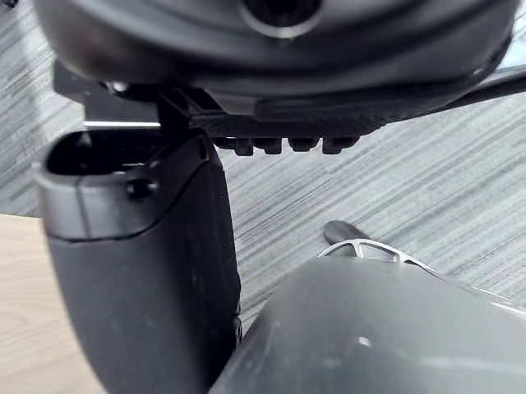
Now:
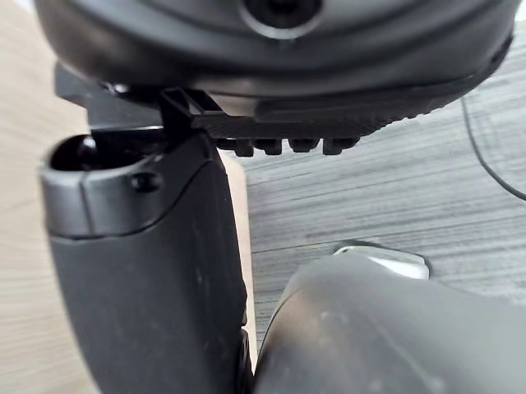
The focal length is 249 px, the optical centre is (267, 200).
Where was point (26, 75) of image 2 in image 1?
out of view
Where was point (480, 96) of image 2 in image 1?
hidden
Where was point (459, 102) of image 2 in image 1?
hidden
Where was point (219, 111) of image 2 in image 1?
on the gripper
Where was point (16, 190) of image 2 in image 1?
out of view
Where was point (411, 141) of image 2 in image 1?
hidden
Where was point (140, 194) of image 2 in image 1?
on the gripper
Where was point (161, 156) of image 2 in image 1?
on the gripper
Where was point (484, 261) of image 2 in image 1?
[310, 220]
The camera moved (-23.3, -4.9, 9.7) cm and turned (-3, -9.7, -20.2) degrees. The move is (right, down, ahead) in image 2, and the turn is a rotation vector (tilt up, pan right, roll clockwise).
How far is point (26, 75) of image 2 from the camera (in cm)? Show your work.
Match in image 1: out of view, so can't triangulate
Depth ≈ 26.2 cm
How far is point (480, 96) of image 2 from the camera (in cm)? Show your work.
Match in image 1: hidden, so can't triangulate
Depth ≈ 52.3 cm
